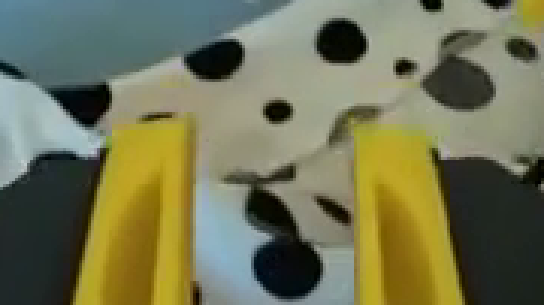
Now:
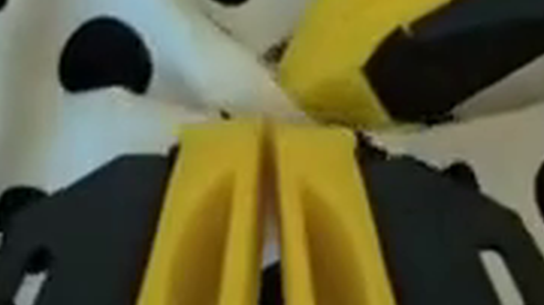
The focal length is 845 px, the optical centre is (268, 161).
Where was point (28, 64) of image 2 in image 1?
hidden
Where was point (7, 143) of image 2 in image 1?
out of view
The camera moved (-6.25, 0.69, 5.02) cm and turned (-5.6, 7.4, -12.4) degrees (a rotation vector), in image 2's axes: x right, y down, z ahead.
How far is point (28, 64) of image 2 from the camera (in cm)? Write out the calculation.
Match in image 1: hidden, so can't triangulate
Depth by eye ~ 22.2 cm
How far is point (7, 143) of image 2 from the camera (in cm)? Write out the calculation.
Match in image 1: out of view, so can't triangulate
Depth by eye ~ 21.5 cm
